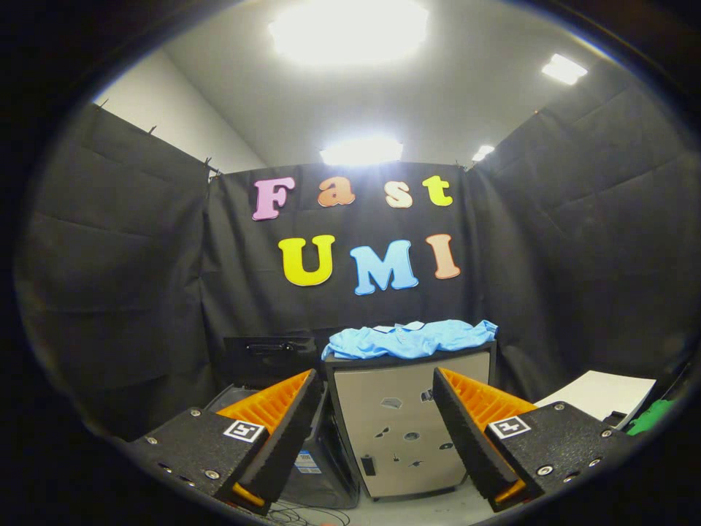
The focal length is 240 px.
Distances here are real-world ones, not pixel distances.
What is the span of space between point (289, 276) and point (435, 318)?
86.3 cm

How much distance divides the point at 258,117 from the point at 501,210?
270.4 centimetres

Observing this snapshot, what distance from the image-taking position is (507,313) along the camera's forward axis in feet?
3.402

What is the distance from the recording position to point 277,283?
4.232 feet

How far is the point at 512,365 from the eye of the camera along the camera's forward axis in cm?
90.6

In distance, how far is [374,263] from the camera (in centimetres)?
134.0

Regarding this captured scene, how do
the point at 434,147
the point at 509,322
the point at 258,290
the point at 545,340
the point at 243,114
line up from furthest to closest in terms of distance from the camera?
1. the point at 434,147
2. the point at 243,114
3. the point at 258,290
4. the point at 509,322
5. the point at 545,340

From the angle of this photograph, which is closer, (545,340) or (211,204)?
(545,340)

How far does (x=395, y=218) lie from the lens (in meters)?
1.414

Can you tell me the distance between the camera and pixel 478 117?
6.978 feet

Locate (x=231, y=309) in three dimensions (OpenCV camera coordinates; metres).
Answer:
(-0.653, 0.276, 1.160)

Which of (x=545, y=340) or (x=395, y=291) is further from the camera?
(x=395, y=291)

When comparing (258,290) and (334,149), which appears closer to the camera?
(258,290)

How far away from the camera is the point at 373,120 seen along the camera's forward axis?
2417mm

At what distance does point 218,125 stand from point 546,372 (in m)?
3.496

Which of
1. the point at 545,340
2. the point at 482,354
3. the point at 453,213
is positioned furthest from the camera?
the point at 453,213

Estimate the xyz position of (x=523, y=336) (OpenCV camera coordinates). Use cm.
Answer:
(86.1, 42.0, 91.4)

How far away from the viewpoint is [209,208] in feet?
4.138

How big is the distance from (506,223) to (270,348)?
1.351 m

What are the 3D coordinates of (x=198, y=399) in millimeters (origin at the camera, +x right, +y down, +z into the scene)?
(-773, 731, 793)

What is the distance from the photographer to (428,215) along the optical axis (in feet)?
4.669

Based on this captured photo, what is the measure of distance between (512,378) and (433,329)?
0.835 metres

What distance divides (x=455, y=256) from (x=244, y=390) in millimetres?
1331
